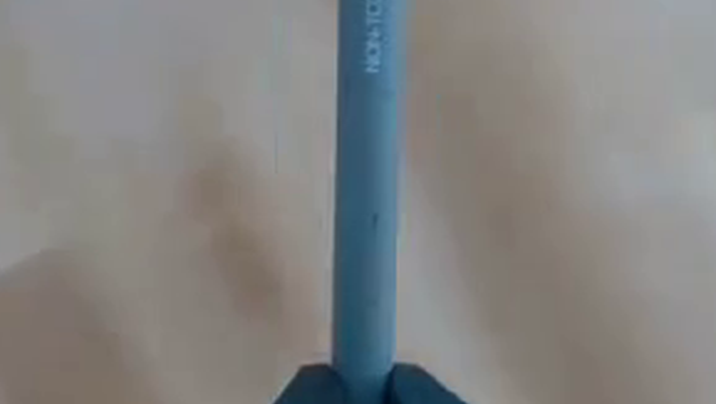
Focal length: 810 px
In this image, the depth of the surface at 434,338 is roughly 23.6 centimeters.
Out of the surface at 11,318 and the surface at 305,402, closest to the camera is the surface at 305,402.
The surface at 3,28 is at a depth of 22.0 centimeters.
The surface at 548,73 is at a depth of 25.0 centimeters.
From where the picture was taken, the surface at 135,192 is about 22.3 centimeters away.
